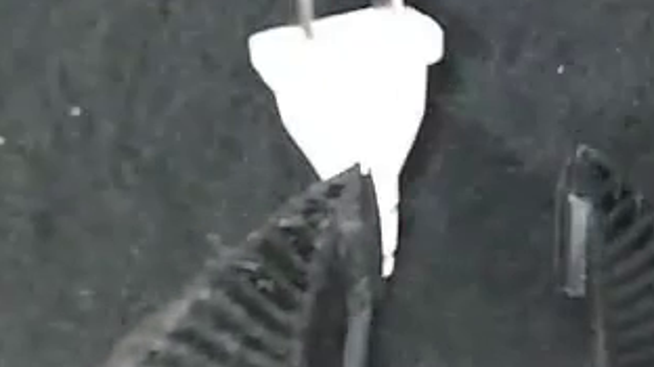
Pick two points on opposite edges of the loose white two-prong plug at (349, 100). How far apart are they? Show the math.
True size ≈ 2.2 cm
Endpoints: (283, 127), (429, 68)
Apparent size = sqrt((429 - 283)^2 + (127 - 68)^2) = 157 px
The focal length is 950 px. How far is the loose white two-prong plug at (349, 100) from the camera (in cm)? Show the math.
Distance from the camera = focal length * true size / apparent size = 950 * 2.2 / 157 = 13.3 cm
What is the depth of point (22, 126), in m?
0.13
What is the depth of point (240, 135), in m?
0.14
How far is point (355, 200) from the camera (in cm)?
11.8
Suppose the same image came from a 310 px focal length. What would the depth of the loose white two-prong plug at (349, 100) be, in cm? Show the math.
Distance from the camera = focal length * true size / apparent size = 310 * 2.2 / 157 = 4.3 cm
